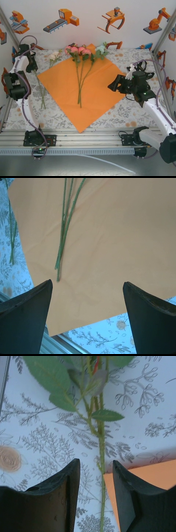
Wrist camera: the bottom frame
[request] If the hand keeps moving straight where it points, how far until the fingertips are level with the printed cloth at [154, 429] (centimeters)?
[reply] approximately 4.3 centimeters
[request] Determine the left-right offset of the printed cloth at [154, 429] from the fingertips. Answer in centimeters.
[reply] 7.0 centimeters to the right
